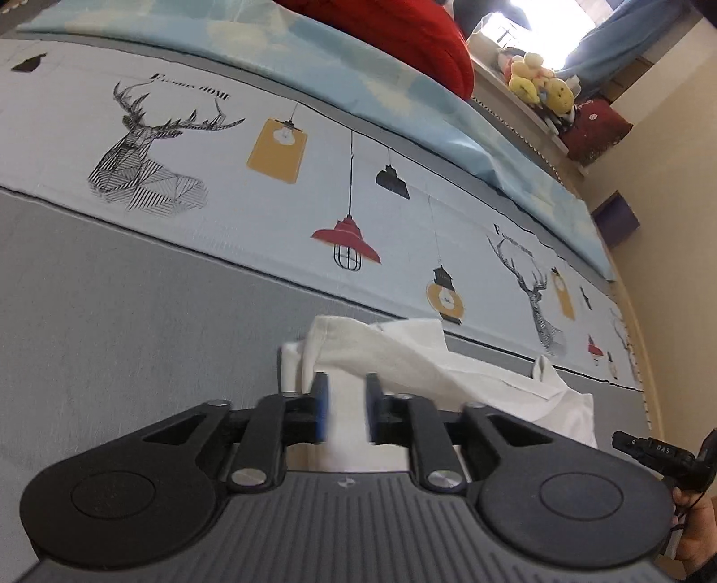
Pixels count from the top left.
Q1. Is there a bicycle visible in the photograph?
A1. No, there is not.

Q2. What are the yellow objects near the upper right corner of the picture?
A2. They appear to be soft plush toys.

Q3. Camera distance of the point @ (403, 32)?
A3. 0.517 m

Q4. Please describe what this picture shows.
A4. A black gripper is positioned over white fabric lying on a grey surface with a patterned white band, while soft toys and another gripper are visible on the right side.

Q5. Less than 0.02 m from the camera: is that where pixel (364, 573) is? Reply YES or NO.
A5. NO

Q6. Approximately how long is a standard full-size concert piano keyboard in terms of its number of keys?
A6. A standard full-size piano keyboard has 88 keys.

